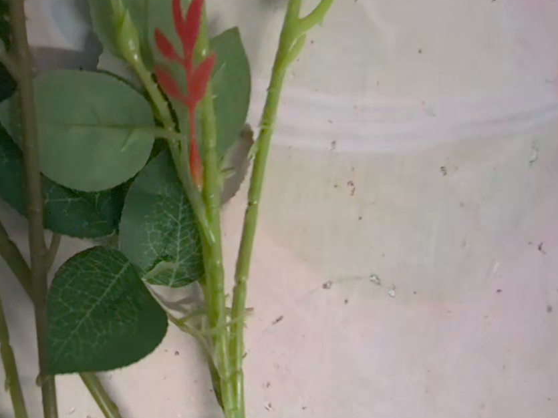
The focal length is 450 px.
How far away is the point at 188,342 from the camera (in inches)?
5.59

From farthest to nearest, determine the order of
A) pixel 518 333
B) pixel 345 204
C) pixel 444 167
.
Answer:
1. pixel 518 333
2. pixel 444 167
3. pixel 345 204

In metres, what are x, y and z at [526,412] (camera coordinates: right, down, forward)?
(0.100, 0.083, 0.233)

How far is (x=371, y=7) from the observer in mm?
177

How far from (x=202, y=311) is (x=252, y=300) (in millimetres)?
21

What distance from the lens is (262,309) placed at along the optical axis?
0.158m

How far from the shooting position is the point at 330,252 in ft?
0.565

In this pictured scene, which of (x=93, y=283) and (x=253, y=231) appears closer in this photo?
(x=93, y=283)

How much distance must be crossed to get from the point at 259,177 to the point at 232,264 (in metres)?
0.028

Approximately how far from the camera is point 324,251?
17.1 centimetres

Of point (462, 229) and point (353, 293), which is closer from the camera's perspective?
point (353, 293)

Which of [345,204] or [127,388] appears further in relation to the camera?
[345,204]

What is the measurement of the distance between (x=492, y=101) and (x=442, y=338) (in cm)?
8.7

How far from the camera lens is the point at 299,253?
165 millimetres

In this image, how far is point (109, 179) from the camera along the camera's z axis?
11.3 centimetres

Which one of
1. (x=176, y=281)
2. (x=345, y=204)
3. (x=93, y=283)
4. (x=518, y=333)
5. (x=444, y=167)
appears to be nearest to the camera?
(x=93, y=283)

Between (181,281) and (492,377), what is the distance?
150mm

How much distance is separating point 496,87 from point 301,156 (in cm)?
8.9

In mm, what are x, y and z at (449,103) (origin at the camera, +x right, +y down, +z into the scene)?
(58, -35, 199)

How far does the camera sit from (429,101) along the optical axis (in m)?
0.194

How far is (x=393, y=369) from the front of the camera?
191 millimetres

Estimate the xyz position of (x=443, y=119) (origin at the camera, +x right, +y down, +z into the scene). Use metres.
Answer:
(0.056, -0.030, 0.198)

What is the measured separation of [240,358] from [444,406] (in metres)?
0.107
